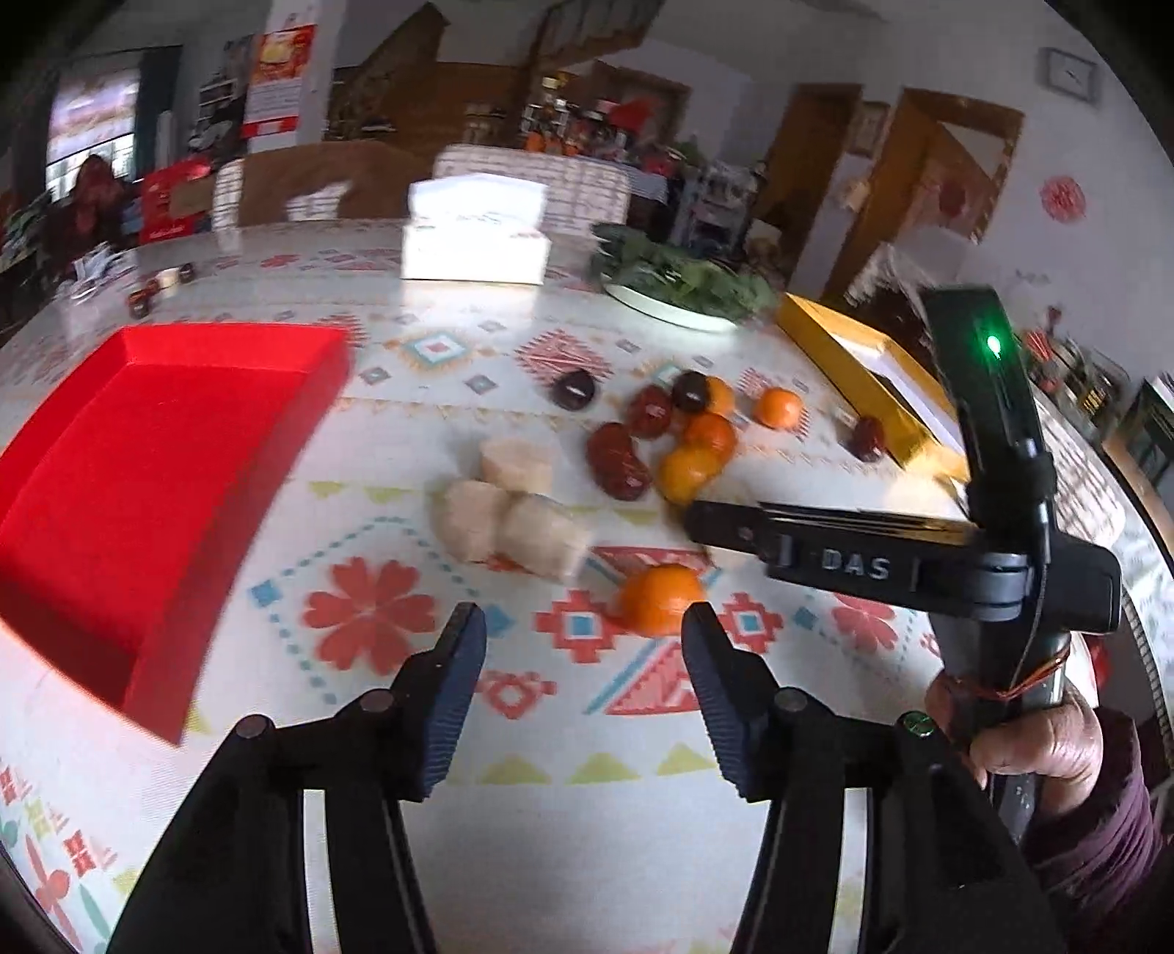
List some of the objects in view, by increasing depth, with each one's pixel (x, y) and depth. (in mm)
orange tangerine: [654, 602], 161 mm
beige cylindrical food piece: [536, 533], 175 mm
beige cylindrical food piece: [470, 514], 180 mm
beige cylindrical food piece: [512, 464], 191 mm
orange tangerine: [709, 428], 239 mm
black round fruit: [690, 392], 249 mm
black round fruit: [576, 389], 259 mm
orange tangerine: [722, 396], 273 mm
orange tangerine: [777, 408], 300 mm
white tissue box: [456, 251], 366 mm
white plate: [653, 307], 409 mm
green leafy vegetable: [625, 257], 437 mm
yellow box: [814, 327], 457 mm
white patterned chair: [581, 194], 784 mm

